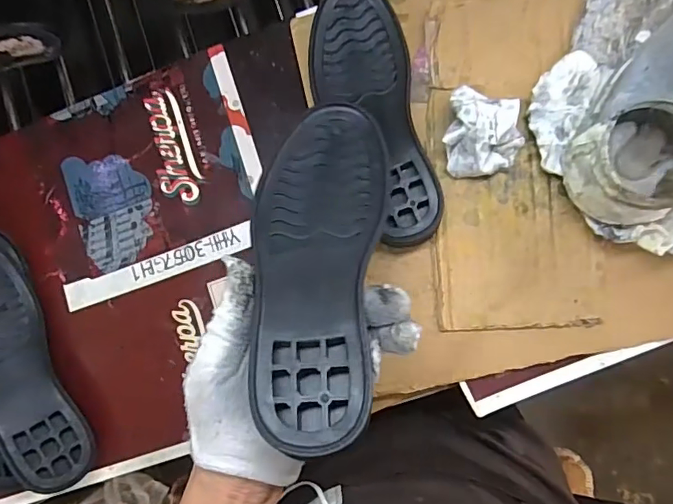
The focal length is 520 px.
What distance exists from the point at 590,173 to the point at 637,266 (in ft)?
0.30

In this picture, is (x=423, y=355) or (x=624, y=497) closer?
(x=423, y=355)

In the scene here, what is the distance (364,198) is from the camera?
12.26 inches

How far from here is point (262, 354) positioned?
0.845ft

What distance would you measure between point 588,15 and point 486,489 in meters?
0.36

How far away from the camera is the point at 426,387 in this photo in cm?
39.3

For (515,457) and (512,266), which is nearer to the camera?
(512,266)

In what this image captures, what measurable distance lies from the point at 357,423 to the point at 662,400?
3.822 feet

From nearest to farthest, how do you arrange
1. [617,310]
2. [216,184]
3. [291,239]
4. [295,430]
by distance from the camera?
[295,430] < [291,239] < [617,310] < [216,184]

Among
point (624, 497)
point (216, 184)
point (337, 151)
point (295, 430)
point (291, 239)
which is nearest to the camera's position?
point (295, 430)

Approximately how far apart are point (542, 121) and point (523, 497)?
11.10 inches

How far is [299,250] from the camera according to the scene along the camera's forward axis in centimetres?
29.2

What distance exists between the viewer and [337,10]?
430mm

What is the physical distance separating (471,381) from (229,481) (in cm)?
20.1

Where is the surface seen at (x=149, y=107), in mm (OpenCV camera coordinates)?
(-169, -130, 466)

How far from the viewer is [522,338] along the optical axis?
0.40 metres

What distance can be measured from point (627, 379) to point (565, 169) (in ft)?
3.01

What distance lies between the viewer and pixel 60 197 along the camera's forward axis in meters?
0.47

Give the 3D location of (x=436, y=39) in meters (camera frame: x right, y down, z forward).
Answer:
(0.078, -0.167, 0.420)

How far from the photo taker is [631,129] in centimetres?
36.8

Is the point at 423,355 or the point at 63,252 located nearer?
the point at 423,355

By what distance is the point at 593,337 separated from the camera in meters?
0.39

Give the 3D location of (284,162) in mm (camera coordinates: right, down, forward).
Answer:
(-33, -56, 325)
